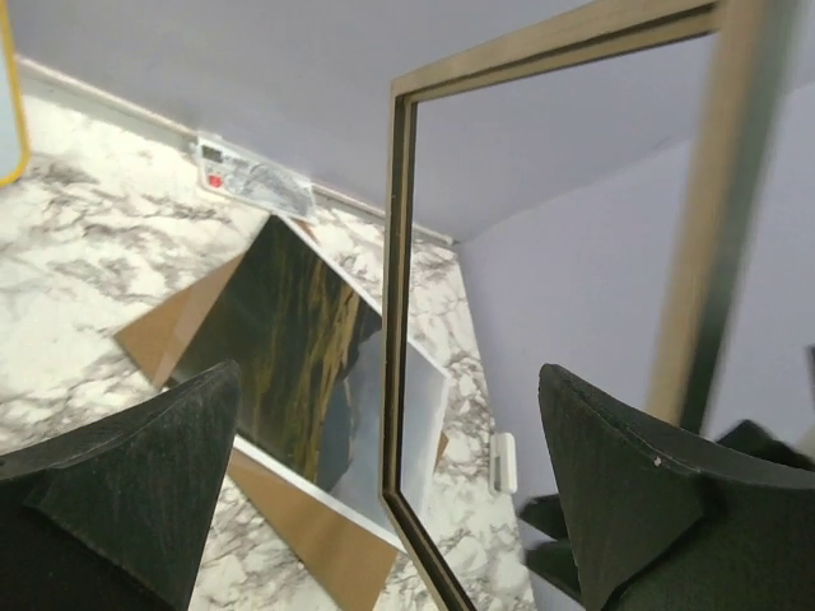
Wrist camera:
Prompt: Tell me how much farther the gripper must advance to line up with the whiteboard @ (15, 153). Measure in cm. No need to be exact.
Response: 26 cm

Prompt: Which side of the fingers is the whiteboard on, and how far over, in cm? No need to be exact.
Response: 30 cm left

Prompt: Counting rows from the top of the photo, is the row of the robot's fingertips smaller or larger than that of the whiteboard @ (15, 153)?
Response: larger

